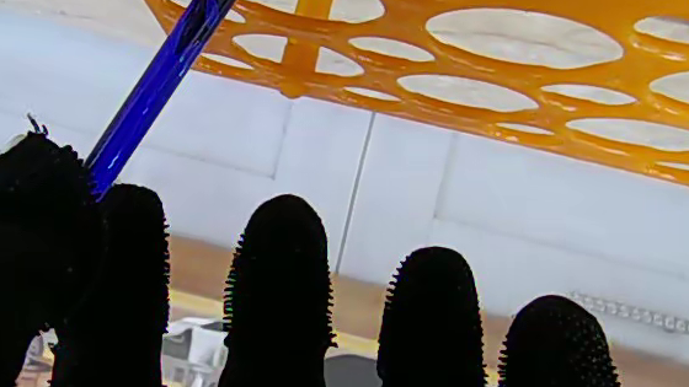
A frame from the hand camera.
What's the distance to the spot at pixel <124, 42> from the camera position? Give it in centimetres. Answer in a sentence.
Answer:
The camera is 39.8 cm from the spot at pixel <124, 42>.
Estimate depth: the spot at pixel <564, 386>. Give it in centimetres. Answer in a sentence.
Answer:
It's roughly 11.6 cm from the lens.
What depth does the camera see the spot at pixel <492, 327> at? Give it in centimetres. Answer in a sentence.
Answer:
The camera is 41.7 cm from the spot at pixel <492, 327>.
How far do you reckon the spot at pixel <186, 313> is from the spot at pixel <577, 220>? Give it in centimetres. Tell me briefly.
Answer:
24.1 cm or so.
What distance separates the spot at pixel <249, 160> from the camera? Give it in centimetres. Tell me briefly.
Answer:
Somewhere near 40.4 cm.
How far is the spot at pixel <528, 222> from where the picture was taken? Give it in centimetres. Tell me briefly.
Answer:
42.9 cm from the camera.
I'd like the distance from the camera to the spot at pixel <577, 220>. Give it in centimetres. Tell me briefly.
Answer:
About 43.3 cm from the camera.
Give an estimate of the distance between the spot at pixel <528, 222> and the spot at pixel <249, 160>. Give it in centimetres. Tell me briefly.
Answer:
approx 17.2 cm
